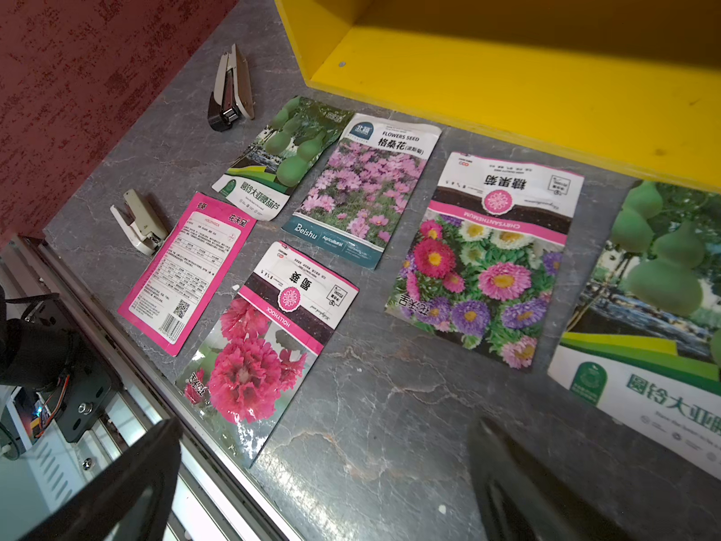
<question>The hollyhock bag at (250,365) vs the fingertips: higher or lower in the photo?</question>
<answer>Higher</answer>
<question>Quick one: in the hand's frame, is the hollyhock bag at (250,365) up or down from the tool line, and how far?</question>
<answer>0.123 m down</answer>
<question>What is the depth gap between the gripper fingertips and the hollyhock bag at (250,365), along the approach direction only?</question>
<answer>~0.158 m</answer>
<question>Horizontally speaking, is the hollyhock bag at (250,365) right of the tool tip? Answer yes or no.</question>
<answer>No</answer>
